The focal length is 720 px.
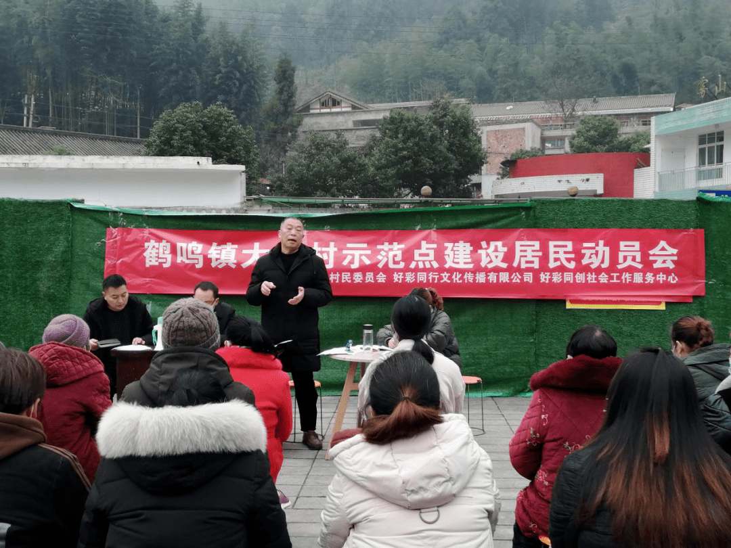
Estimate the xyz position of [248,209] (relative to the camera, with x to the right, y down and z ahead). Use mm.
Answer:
(-1655, -916, 10234)

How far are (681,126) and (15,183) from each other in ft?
95.2

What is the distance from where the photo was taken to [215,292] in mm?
6258

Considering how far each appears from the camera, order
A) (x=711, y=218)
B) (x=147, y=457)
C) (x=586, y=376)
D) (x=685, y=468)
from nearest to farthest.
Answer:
(x=685, y=468) < (x=147, y=457) < (x=586, y=376) < (x=711, y=218)

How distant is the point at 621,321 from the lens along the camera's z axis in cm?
760

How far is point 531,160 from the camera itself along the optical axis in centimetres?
4500

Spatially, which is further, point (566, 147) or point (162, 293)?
point (566, 147)

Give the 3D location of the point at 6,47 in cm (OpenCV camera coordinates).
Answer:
(-3237, -2047, 6506)

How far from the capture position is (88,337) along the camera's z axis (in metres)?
3.73

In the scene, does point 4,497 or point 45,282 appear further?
point 45,282

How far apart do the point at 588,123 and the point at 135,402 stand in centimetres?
5800

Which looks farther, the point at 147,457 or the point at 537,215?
the point at 537,215

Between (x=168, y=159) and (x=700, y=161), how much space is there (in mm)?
26598

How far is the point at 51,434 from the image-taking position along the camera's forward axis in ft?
9.95

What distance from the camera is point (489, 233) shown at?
766 centimetres

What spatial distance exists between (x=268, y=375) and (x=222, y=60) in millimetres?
63955

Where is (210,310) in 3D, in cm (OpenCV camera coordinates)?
(-58, 14, 271)

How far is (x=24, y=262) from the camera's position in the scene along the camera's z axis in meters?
7.85

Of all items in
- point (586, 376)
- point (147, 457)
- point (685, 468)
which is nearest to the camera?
point (685, 468)

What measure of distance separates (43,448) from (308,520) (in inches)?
90.9

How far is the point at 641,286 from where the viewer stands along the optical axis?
7.56 meters

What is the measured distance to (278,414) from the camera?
373cm

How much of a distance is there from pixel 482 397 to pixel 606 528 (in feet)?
18.2
